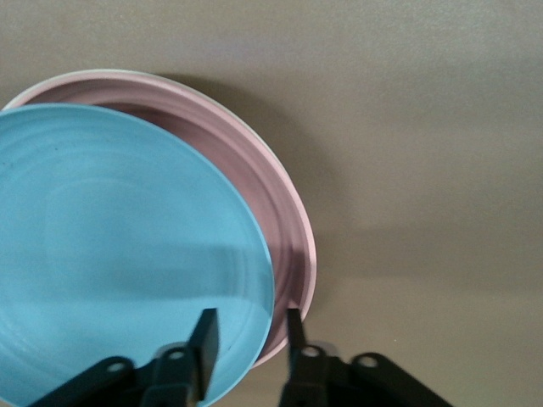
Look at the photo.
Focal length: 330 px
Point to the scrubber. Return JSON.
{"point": null}

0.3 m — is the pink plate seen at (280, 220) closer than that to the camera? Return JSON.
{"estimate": true}

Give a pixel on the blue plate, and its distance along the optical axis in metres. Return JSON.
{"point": [120, 254], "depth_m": 0.199}

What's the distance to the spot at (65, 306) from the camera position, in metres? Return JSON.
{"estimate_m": 0.211}

